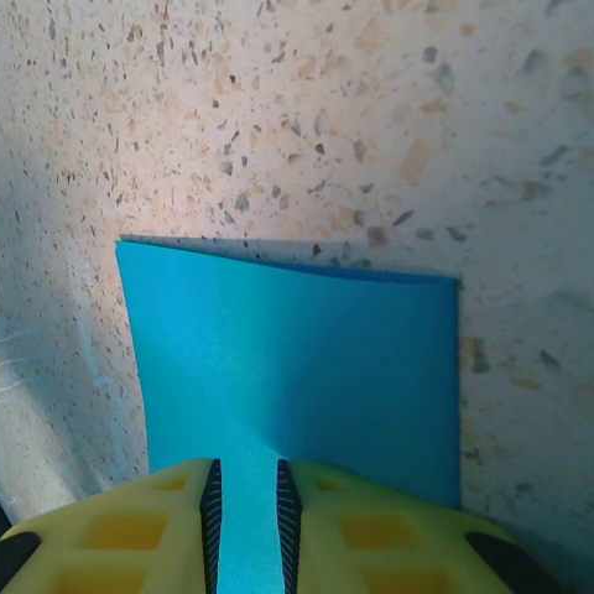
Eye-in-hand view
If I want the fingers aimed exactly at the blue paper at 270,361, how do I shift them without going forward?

The planar move that aligns the end effector with the blue paper at 270,361 is 0.4 centimetres right and 2.2 centimetres up.

